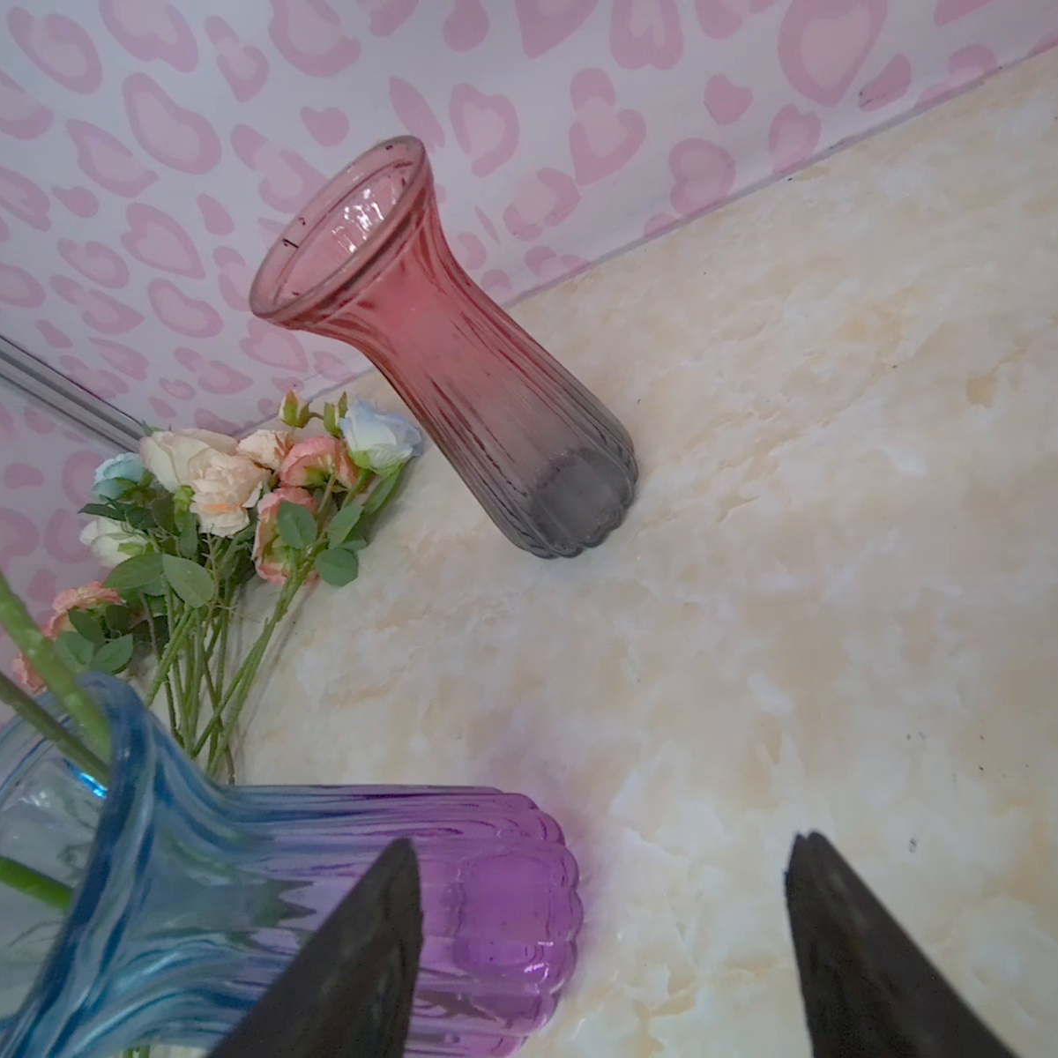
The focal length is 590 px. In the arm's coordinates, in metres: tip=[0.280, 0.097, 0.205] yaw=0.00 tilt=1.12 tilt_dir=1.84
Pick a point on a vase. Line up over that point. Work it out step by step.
Vase: at (361, 277)
Spot straight below the gripper: (832, 915)
Gap right in the image ~ -0.096 m
Gap up in the image ~ 0.195 m
Image right, in the arm's axes = (cos(yaw), sin(yaw)) = (cos(0.00), sin(0.00)) = (1.000, 0.000)
Image up, in the arm's axes = (-sin(yaw), cos(yaw)) = (0.000, 1.000)
Move = gap right * image right + gap up * image up = -0.096 * (1.000, 0.000) + 0.195 * (0.000, 1.000) = (-0.096, 0.195) m
Goal = tip + move = (0.280, 0.097) + (-0.096, 0.195) = (0.184, 0.292) m
Length of the move = sqrt((-0.096)**2 + 0.195**2) = 0.217 m
Lined up already (within 0.02 m)? 0.217 >= 0.02, so no
